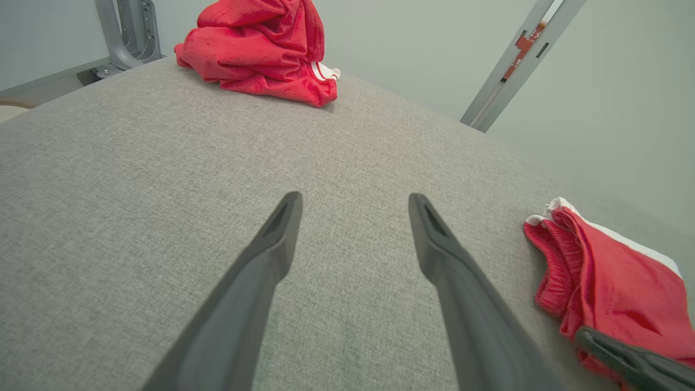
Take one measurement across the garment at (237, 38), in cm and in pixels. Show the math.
True span ≈ 15.7 cm
Edge pixels: (192, 30), (323, 55)
Apparent span = √((323 − 192)² + (55 − 30)²) = 133 px
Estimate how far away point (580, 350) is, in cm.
18.1
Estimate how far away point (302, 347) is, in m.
0.151
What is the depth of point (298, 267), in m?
0.177
